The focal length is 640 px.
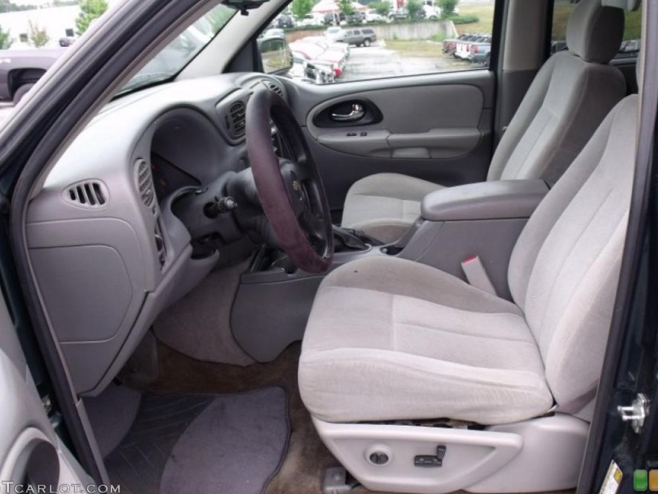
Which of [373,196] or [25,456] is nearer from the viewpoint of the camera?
[25,456]

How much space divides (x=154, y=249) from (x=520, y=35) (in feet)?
6.97

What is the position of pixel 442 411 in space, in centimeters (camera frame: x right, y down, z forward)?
(24, 35, 137)

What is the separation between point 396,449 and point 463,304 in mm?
502

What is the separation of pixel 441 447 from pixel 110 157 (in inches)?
39.7

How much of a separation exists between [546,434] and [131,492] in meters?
1.09

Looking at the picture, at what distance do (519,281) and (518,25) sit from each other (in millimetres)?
1582

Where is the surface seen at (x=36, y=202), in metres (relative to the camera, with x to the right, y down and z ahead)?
(-0.63, -0.10, 1.39)

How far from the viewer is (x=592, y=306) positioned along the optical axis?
1.24m

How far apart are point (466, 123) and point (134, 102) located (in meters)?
1.73

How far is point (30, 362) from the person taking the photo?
1276 millimetres

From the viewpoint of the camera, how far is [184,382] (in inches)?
84.9

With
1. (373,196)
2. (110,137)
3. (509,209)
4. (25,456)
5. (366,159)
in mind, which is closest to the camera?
(25,456)

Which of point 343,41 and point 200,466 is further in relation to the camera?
point 343,41

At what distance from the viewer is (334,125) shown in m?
3.26

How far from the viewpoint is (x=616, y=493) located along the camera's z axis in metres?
1.23

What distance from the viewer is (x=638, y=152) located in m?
1.07

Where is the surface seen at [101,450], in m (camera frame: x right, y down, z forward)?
(-0.67, 0.60, 1.88)

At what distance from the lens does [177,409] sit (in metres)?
2.04

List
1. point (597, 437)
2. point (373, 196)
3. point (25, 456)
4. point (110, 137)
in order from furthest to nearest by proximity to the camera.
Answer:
point (373, 196) > point (110, 137) > point (597, 437) > point (25, 456)

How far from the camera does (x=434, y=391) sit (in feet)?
4.41

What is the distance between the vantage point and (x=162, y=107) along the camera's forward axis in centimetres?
189
